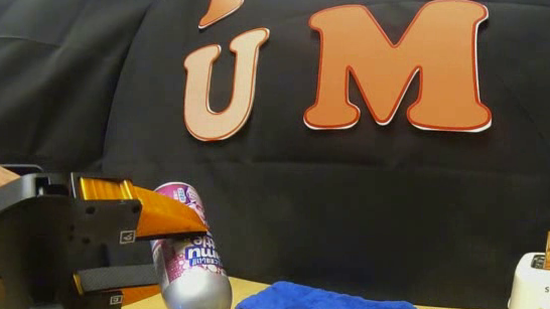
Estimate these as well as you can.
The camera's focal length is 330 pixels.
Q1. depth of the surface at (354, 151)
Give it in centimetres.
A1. 61.3 centimetres

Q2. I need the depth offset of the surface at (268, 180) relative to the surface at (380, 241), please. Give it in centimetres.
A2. 15.8 centimetres

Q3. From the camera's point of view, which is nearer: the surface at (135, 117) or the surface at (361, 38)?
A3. The surface at (361, 38)

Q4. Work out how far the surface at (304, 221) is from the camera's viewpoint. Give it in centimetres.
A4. 66.4 centimetres

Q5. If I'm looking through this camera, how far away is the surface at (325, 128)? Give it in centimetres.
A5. 65.3 centimetres

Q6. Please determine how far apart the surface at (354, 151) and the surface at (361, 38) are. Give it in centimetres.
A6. 27.7 centimetres

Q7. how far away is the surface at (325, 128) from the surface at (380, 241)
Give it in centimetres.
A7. 27.9 centimetres

